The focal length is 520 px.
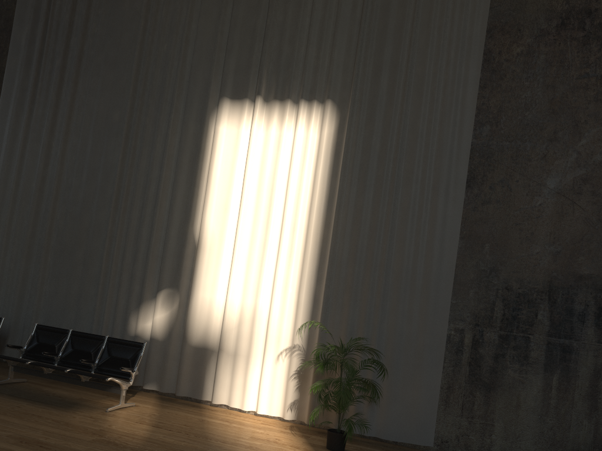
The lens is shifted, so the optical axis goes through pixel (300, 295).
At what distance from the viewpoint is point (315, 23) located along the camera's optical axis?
23.6ft

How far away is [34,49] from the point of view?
8.71 metres

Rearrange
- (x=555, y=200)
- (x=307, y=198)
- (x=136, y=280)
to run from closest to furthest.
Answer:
(x=555, y=200) → (x=307, y=198) → (x=136, y=280)

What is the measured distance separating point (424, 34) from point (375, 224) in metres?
2.57

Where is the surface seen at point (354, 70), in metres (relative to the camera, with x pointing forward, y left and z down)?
(6.94, -0.72, -3.02)

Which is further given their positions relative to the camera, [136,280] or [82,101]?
[82,101]

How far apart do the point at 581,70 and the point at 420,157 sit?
7.08ft

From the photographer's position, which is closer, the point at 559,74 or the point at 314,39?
the point at 559,74

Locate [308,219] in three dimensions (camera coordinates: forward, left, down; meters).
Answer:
(7.03, -0.11, -1.03)

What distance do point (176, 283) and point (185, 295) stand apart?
0.67ft

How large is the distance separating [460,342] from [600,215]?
2.23 metres

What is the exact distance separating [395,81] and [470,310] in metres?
3.14

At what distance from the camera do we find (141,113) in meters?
7.94

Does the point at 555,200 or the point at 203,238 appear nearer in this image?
the point at 555,200

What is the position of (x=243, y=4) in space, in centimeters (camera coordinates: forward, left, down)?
(755, 84, -426)

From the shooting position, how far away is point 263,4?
24.5 ft

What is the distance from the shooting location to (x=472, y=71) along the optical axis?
258 inches

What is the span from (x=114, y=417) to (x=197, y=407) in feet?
4.51

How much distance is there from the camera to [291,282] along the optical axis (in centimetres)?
704

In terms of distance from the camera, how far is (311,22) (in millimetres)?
7200

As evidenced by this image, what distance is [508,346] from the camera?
20.9 feet

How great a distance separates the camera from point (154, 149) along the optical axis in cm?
778

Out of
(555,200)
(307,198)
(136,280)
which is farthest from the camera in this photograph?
(136,280)
